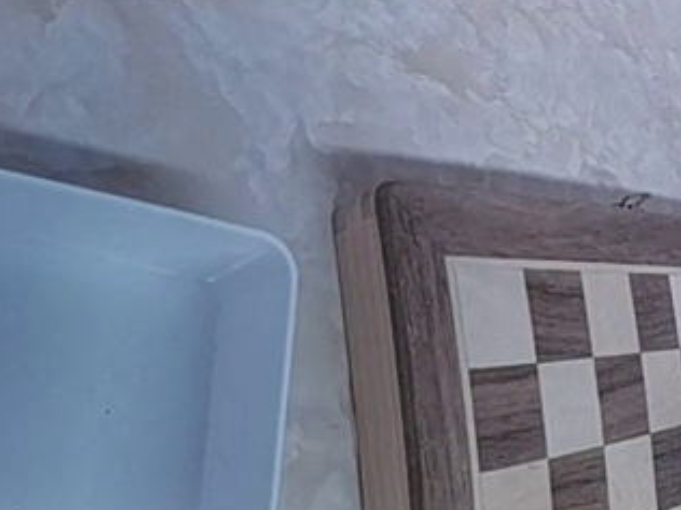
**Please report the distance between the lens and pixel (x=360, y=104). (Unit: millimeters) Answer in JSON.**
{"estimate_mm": 252}

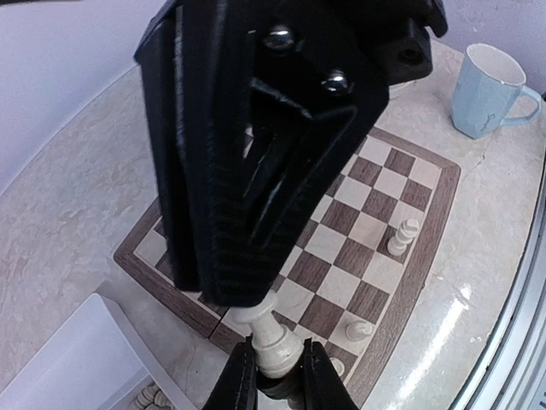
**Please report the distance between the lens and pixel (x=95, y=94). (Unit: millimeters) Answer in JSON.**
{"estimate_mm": 512}

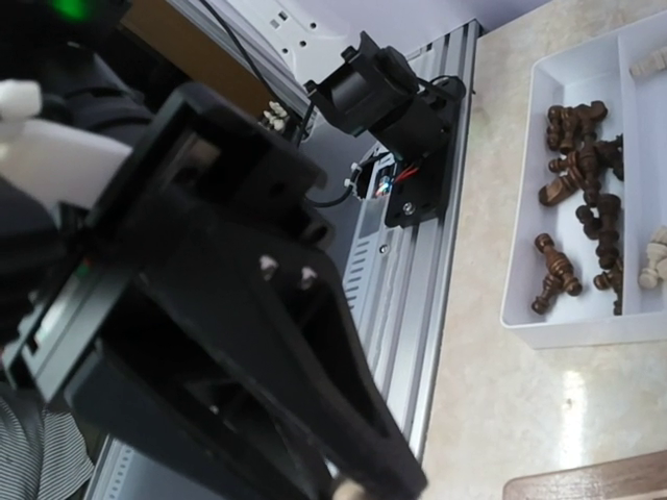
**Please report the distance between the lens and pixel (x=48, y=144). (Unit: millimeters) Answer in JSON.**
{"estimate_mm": 107}

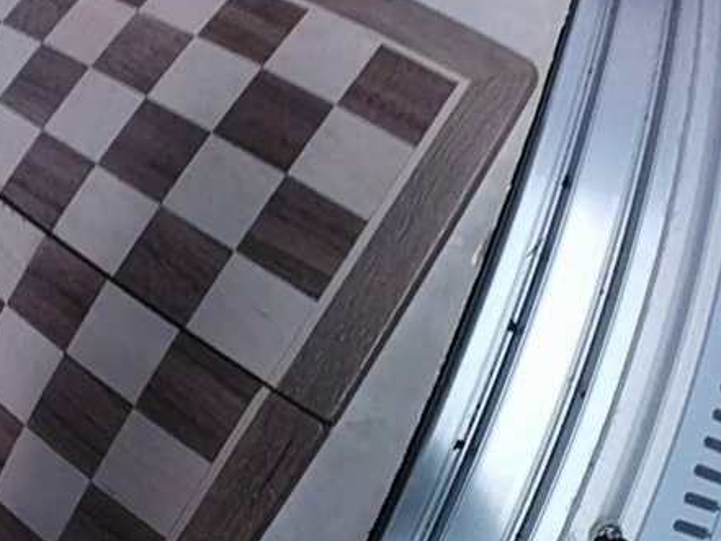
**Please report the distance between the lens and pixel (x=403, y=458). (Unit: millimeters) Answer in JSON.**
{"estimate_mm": 188}

